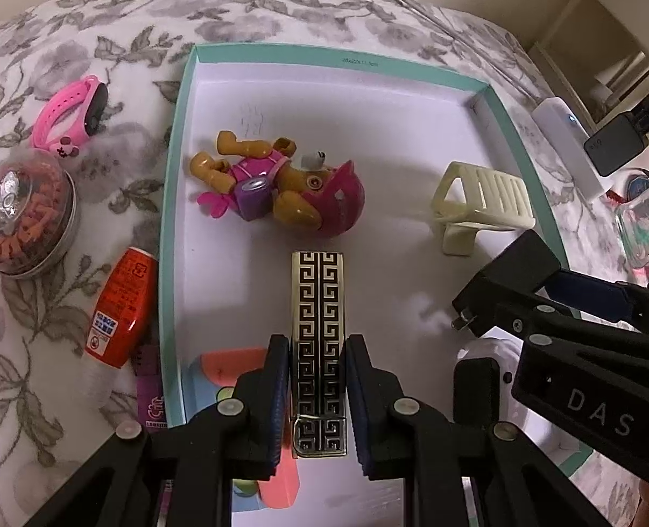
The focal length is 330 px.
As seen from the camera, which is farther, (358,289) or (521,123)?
(521,123)

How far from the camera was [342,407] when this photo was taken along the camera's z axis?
0.374 ft

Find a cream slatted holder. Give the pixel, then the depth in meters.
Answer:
[481,208], 0.144 meters

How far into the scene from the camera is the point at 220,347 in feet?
0.467

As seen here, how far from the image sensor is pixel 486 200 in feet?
0.480

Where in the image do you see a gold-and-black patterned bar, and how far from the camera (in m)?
(318, 321), 0.122 m

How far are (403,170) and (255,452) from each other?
181mm

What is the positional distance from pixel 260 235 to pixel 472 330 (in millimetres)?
122

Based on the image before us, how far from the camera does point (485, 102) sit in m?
0.233

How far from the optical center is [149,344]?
12.9 cm

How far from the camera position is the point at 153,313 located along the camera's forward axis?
0.136 m

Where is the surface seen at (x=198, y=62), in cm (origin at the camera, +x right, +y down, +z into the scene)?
(-8.1, -13.1, 17.5)

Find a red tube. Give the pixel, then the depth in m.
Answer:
(121, 311), 0.121 m

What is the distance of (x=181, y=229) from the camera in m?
0.150

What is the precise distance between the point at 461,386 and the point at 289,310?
0.096m

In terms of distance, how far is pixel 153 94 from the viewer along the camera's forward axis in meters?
0.182

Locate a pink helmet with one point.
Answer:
[345,200]

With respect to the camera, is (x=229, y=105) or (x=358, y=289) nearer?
(x=358, y=289)

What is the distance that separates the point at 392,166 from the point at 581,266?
0.194m

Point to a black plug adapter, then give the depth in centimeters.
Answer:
(508, 278), 14.0 centimeters

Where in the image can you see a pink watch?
(72, 112)

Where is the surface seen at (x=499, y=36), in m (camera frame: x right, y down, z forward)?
(0.256, -0.326, 0.345)

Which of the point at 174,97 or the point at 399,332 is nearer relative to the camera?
the point at 399,332
